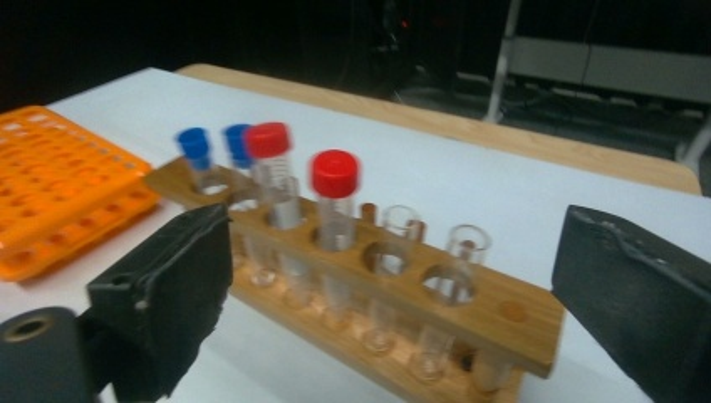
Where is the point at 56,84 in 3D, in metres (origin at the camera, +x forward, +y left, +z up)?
(1.049, 0.866, 0.337)

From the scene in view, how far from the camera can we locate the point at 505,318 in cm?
14.2

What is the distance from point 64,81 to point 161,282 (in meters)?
1.347

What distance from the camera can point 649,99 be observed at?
173.1cm

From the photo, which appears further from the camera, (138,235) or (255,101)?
(255,101)

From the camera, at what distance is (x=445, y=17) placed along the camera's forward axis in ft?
5.478

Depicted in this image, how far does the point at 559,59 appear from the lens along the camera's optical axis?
148.1 centimetres

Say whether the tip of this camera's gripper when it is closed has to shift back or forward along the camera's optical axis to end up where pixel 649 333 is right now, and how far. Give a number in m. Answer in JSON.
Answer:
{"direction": "back", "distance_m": 0.047}

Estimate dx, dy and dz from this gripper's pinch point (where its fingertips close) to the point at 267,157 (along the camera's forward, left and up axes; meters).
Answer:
(0.054, 0.049, 0.027)

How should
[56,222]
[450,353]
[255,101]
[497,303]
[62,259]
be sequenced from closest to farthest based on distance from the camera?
[497,303] → [450,353] → [56,222] → [62,259] → [255,101]

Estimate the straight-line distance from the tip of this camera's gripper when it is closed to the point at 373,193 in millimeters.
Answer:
232

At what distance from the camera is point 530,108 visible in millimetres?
1845

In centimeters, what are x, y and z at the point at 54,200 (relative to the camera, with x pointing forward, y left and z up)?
(27.6, 22.9, 0.0)

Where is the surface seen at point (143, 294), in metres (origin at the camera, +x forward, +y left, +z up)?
(0.058, 0.034, -0.015)

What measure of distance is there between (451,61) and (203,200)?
65.98 inches

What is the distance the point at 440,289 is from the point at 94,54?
1.377m

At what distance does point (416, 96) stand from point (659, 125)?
44.97 inches

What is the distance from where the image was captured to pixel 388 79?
6.489 ft

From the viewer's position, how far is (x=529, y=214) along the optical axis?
1.028 ft

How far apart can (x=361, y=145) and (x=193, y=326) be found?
356 mm

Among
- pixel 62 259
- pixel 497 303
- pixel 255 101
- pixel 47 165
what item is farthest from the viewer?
pixel 255 101

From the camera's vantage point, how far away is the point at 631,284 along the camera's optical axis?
6.8 centimetres

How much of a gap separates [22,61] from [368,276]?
1.269 meters

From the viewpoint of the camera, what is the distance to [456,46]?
159.6cm

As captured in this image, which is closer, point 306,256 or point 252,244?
point 306,256

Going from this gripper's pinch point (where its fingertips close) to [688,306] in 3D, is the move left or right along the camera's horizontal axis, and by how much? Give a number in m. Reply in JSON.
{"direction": "right", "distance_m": 0.045}

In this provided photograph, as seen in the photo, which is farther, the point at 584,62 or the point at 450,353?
the point at 584,62
